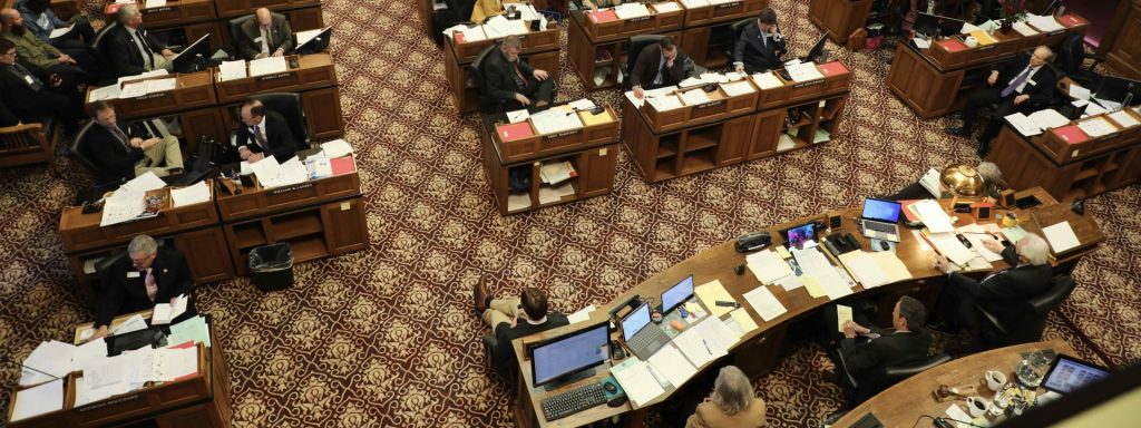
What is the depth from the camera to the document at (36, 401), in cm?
507.4
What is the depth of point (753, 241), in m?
6.461
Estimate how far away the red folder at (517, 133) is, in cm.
759.6
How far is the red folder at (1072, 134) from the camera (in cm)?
814.1
